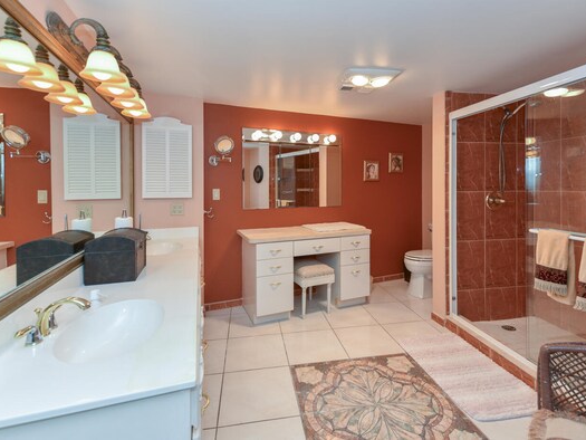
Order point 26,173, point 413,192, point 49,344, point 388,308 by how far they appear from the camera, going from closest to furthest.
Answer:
1. point 49,344
2. point 26,173
3. point 388,308
4. point 413,192

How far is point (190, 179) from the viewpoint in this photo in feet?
9.46

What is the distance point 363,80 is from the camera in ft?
7.59

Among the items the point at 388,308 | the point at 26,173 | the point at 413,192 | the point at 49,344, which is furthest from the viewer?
the point at 413,192

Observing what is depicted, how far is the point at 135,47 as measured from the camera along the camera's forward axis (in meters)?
1.97

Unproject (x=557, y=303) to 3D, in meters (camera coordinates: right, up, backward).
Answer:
(1.97, -0.62, -2.16)

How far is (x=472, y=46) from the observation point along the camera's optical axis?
5.98ft

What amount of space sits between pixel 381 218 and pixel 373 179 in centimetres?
50

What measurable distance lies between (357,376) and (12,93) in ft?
7.07

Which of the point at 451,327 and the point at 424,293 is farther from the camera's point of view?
the point at 424,293

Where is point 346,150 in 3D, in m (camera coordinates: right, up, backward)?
(0.64, 0.82, -3.62)

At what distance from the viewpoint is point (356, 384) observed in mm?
1927

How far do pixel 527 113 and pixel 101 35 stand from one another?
9.06 feet

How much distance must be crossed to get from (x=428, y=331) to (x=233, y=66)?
2.60 m

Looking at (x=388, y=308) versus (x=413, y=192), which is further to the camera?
(x=413, y=192)

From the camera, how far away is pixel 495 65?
2.09 metres

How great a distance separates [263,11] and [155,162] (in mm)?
1703

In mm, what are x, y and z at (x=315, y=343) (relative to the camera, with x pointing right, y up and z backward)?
(187, -987, -2483)

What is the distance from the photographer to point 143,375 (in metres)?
0.76

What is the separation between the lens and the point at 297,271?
3.00m

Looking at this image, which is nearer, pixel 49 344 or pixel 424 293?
pixel 49 344

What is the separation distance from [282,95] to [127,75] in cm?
133

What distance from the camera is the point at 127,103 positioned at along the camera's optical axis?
1.86 m
